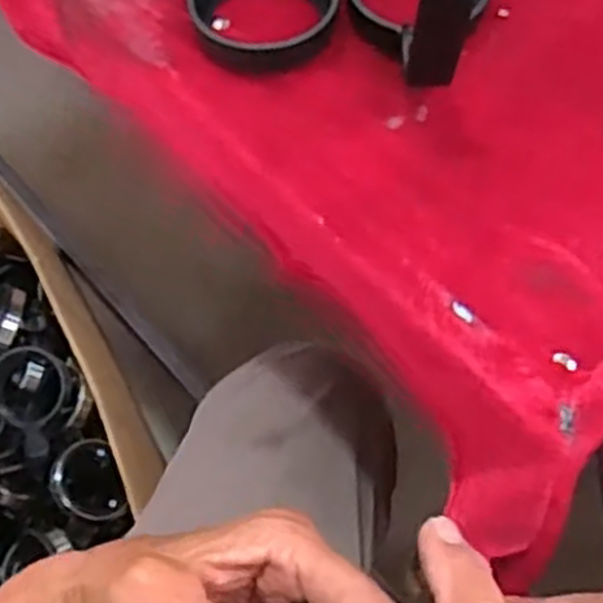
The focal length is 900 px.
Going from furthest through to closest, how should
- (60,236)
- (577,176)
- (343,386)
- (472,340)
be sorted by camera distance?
(60,236)
(343,386)
(577,176)
(472,340)

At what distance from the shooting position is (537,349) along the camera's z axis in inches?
14.64

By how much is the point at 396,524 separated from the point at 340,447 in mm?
106

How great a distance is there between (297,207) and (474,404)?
0.117 m

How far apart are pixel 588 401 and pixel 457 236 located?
9.1 centimetres

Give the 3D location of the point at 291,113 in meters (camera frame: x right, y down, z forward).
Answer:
(-0.005, -0.088, 0.427)

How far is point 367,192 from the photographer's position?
16.10 inches

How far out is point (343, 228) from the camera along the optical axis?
40.0cm

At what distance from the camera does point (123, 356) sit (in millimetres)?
1041

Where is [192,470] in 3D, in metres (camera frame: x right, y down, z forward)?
(-0.068, 0.106, 0.558)

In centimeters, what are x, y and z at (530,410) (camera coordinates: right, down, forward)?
(9.2, 4.4, 35.9)

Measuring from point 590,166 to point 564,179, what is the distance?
0.048 feet

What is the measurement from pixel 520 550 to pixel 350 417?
6.03 inches

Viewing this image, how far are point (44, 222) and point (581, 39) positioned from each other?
74.1 centimetres

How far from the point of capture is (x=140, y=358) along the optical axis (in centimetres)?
104.4

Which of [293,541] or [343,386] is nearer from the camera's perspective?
[293,541]

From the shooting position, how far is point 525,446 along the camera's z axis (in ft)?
1.188

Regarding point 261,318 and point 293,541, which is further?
point 261,318

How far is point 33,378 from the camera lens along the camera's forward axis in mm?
818

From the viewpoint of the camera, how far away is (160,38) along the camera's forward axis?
453 mm

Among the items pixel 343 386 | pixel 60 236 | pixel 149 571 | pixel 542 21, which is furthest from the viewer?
pixel 60 236

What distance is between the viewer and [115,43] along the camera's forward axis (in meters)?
0.459

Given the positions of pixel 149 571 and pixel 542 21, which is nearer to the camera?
pixel 149 571
